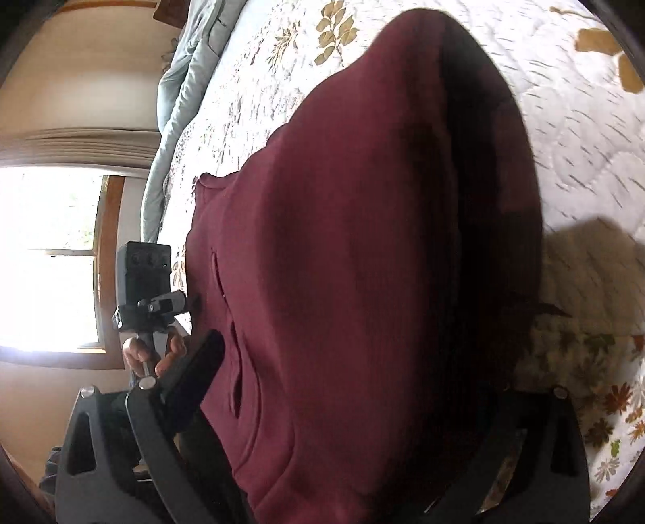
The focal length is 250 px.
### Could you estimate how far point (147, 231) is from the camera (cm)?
96.7

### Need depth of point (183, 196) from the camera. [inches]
24.1

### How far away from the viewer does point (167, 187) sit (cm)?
88.4

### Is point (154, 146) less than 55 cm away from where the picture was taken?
No

